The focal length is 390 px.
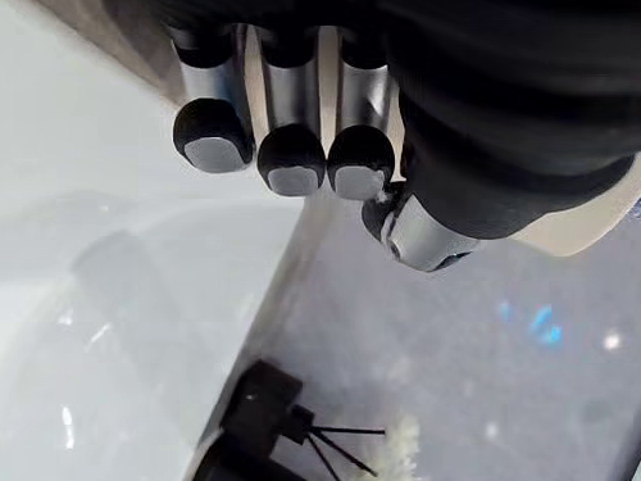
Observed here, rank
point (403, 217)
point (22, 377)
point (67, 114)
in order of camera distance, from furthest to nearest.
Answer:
point (22, 377) > point (67, 114) > point (403, 217)

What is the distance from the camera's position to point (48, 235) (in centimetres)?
19.4

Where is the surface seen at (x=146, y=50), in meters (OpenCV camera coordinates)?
(-0.065, -0.071, 0.142)

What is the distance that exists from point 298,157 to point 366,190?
0.021 m

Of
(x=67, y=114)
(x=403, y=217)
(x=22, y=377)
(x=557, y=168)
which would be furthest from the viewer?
(x=22, y=377)

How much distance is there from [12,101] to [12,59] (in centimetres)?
1.7

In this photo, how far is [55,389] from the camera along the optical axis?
21.7cm

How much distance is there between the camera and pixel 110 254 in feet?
0.708

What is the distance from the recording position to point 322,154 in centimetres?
11.0

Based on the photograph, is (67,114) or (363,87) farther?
(67,114)

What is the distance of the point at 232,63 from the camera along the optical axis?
0.323 feet

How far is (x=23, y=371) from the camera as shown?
214 millimetres

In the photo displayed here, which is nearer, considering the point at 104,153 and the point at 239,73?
the point at 239,73

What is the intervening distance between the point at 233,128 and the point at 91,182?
0.120 metres

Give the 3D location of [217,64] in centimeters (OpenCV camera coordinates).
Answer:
(-2.6, -4.5, 9.6)

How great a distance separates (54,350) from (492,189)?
0.797ft

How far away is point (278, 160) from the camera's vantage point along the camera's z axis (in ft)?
0.343

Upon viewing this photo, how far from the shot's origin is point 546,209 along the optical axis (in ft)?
0.231

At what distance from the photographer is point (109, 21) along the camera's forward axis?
126mm

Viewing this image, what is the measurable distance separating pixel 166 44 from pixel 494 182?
0.135 m

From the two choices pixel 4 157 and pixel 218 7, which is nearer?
pixel 218 7

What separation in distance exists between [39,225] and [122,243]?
0.134ft

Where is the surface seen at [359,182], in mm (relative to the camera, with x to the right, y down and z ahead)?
(11, -16, 105)
